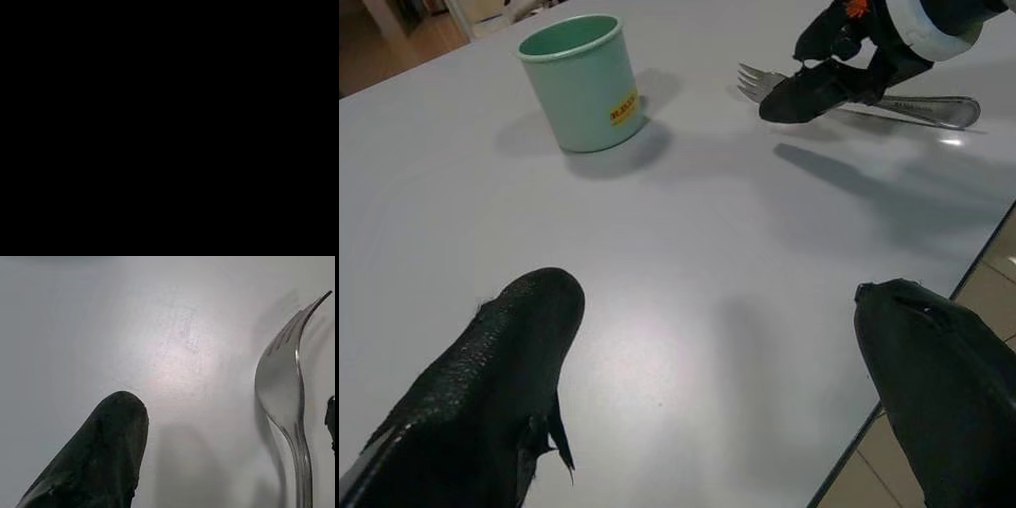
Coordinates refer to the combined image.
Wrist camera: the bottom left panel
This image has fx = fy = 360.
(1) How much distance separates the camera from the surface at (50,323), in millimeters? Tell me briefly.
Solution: The z-distance from the camera to the surface at (50,323) is 135 millimeters.
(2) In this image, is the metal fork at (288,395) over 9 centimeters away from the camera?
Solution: yes
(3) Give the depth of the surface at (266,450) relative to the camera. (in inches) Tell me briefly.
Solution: The surface at (266,450) sits 5.2 inches from the camera.
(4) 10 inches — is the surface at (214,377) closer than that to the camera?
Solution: yes
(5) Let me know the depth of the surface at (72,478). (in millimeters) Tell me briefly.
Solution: From the lens, the surface at (72,478) is about 66 millimeters away.
